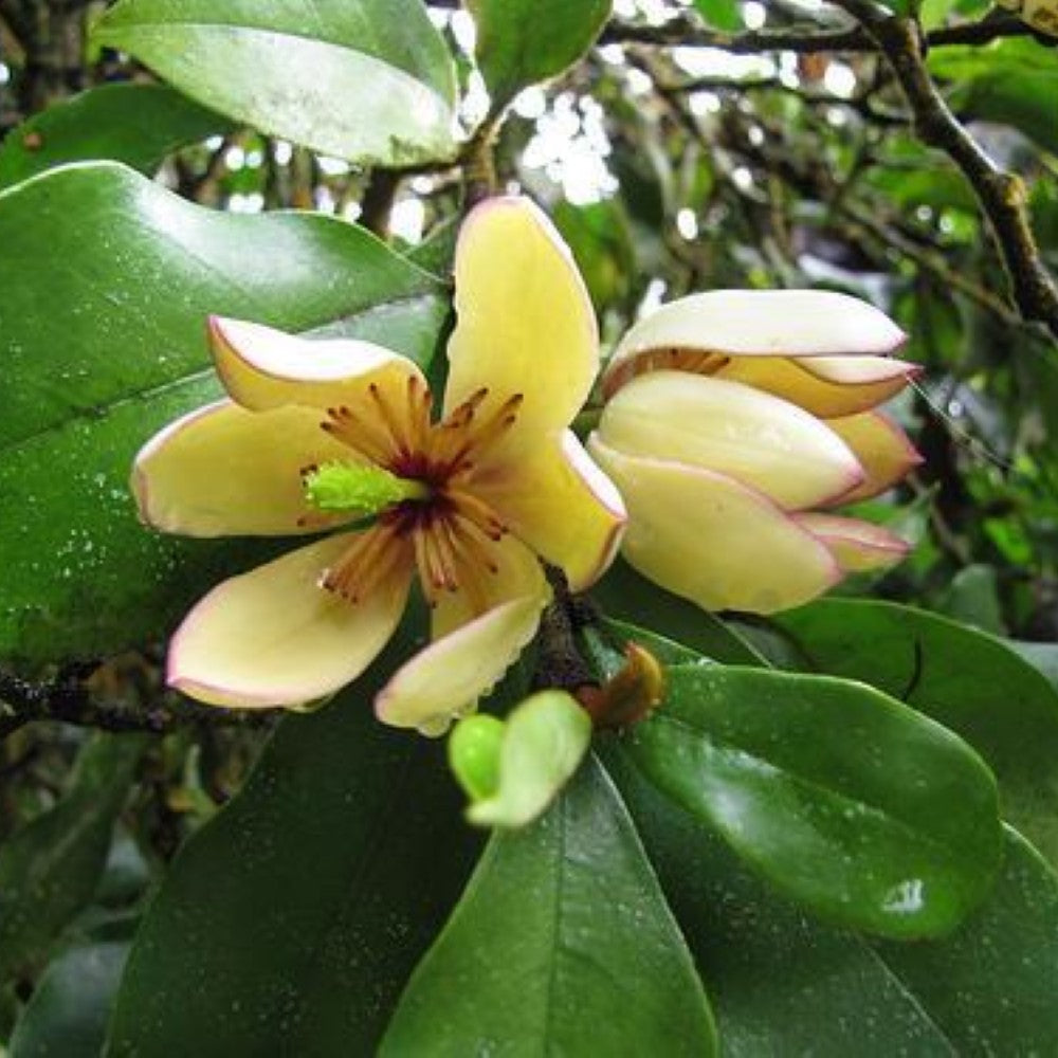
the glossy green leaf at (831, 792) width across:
1.4 cm
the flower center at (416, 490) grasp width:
1.6 cm
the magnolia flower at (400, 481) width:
3.8 cm
